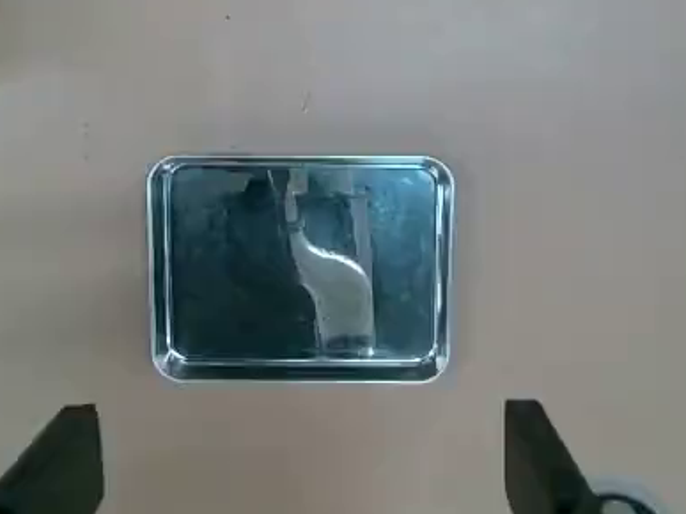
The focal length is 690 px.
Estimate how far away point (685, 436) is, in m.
0.639
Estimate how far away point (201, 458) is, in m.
0.639
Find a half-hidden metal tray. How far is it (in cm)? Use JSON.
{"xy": [302, 268], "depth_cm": 61.6}
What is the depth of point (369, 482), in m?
0.643
